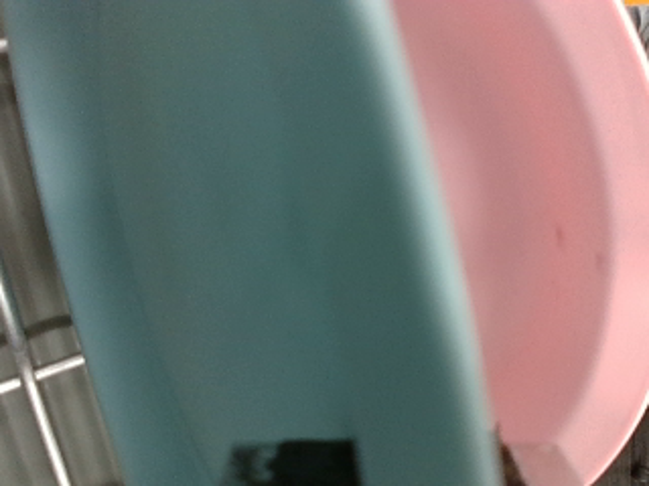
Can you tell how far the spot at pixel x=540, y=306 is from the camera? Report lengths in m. 0.114 m
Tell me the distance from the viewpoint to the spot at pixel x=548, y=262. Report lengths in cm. 11.0 cm
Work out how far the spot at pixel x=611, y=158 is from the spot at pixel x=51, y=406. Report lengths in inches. 7.5 in
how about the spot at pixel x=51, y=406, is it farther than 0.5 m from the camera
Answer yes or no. no
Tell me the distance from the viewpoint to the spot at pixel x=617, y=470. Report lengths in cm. 210.6 cm
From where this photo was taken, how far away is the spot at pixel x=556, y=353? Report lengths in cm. 11.2 cm
